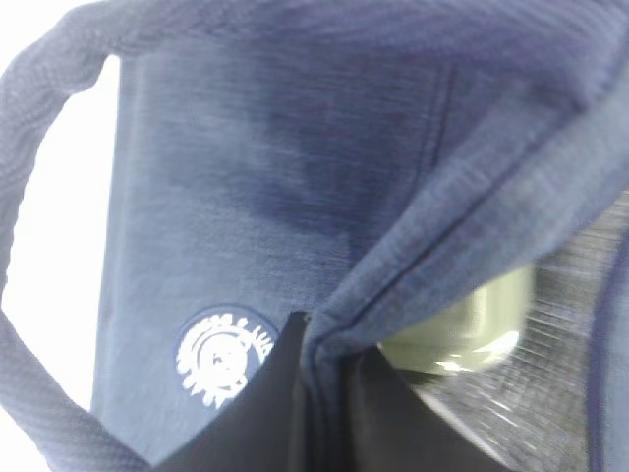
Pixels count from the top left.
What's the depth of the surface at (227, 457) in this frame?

About 0.063 metres

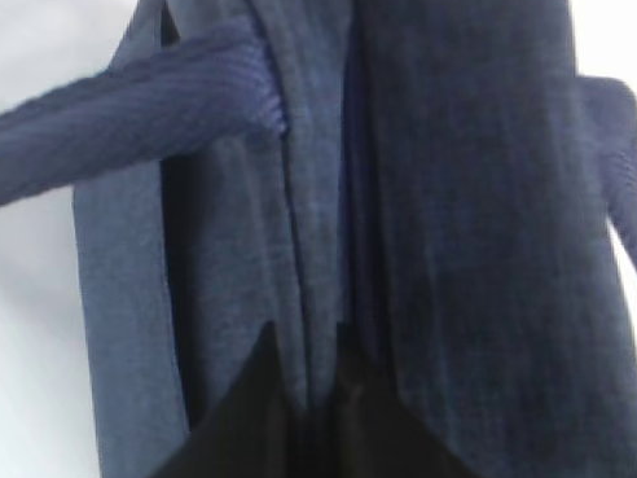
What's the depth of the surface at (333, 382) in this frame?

About 0.096 metres

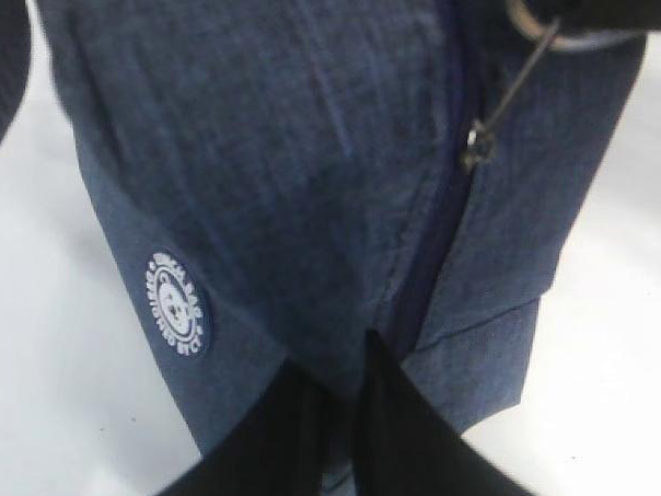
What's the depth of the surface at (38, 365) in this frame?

About 0.238 metres

